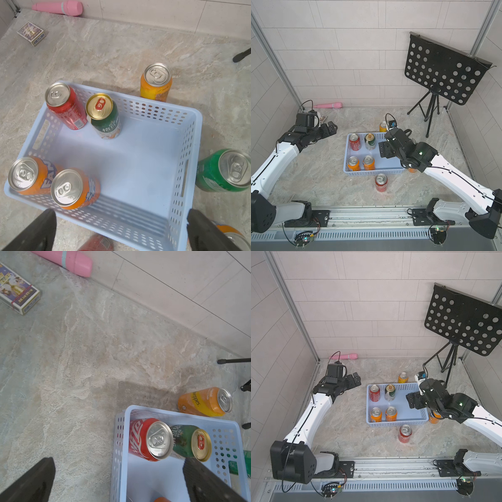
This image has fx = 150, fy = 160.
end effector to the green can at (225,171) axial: 12.0cm
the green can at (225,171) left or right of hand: right
